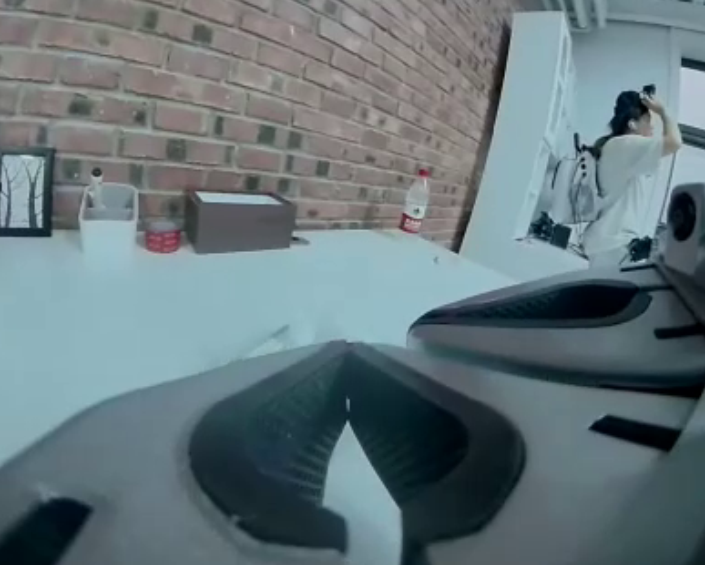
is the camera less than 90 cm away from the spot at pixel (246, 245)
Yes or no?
Yes.
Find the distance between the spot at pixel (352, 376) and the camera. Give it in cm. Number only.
11.2
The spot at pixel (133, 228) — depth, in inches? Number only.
14.2
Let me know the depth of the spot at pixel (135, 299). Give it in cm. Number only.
30.1
